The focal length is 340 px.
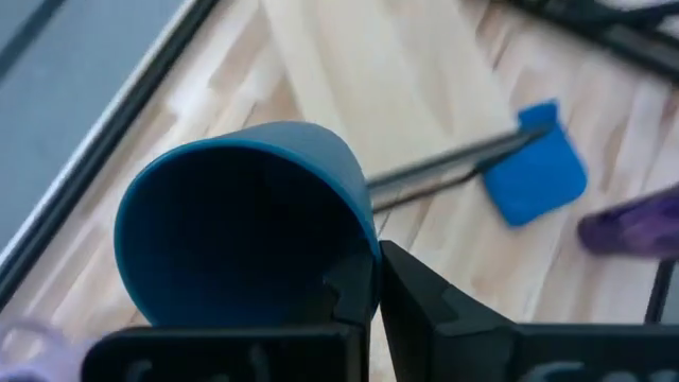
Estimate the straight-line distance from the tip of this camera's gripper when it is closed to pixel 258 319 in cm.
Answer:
5.0

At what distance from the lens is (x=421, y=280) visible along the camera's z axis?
75mm

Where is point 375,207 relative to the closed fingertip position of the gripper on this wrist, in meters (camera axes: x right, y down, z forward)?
(0.033, -0.002, 0.345)

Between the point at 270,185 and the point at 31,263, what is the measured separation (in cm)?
41.0

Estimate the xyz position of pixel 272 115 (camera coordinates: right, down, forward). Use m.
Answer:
(-0.096, -0.109, 0.471)

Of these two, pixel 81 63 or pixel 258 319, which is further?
pixel 81 63

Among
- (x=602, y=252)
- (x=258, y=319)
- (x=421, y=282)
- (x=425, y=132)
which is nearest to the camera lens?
(x=421, y=282)

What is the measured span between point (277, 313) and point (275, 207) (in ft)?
0.232

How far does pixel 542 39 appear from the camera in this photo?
20.93 inches

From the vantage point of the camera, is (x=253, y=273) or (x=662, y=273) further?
(x=662, y=273)

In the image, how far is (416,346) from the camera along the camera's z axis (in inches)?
2.58

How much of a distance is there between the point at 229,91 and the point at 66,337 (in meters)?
0.359

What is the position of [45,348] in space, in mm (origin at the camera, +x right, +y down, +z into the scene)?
(-334, 173, 382)

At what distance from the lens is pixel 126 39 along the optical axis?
4.528 ft

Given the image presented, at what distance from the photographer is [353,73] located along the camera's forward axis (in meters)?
0.335

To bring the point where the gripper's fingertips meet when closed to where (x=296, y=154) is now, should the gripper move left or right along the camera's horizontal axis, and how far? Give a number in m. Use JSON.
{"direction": "left", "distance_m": 0.022}

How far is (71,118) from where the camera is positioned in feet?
4.268

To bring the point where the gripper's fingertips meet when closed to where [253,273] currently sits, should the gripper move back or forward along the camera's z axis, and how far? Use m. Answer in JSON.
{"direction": "forward", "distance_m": 0.037}

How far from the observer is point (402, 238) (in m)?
0.450

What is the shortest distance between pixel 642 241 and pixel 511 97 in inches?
9.82

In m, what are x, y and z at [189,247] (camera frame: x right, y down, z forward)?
(-0.057, 0.020, 0.127)

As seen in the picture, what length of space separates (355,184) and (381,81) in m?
0.251

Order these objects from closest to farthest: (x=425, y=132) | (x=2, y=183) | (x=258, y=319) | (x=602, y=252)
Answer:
(x=258, y=319) → (x=425, y=132) → (x=602, y=252) → (x=2, y=183)

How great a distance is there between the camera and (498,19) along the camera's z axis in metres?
0.534

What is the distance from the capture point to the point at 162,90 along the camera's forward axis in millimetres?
467

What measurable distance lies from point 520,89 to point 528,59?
5.4 centimetres

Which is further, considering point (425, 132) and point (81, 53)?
point (81, 53)
